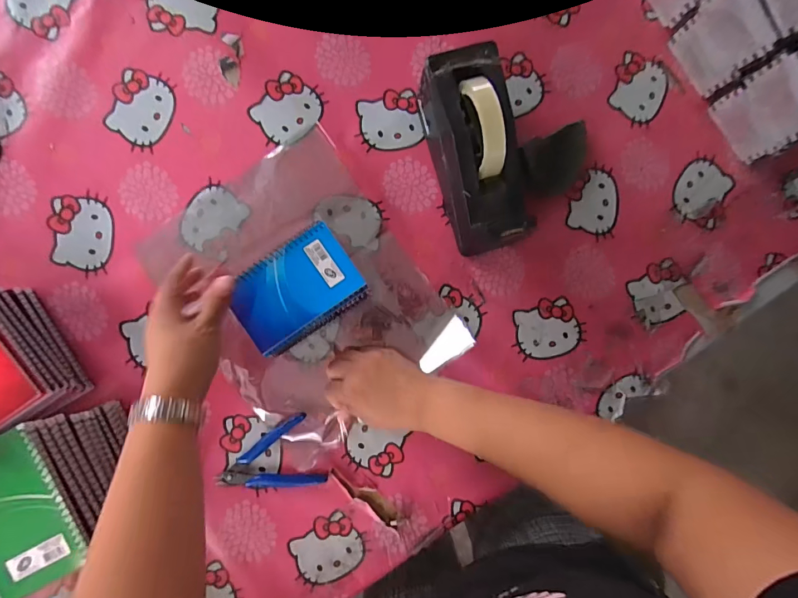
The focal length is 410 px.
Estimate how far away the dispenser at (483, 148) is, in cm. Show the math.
Edge pixels: (451, 50), (498, 248)
Real size ≈ 21.9 cm
Apparent size = √((498 - 451)² + (248 - 50)²) = 204 px
Depth = focal length · real size / apparent size = 410 · 21.9 / 204 = 44.0 cm
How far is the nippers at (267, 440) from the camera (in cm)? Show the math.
Edge pixels: (220, 475), (329, 475)
Real size ≈ 12.6 cm
Apparent size = 329 - 220 = 109 px
Depth = focal length · real size / apparent size = 410 · 12.6 / 109 = 47.4 cm
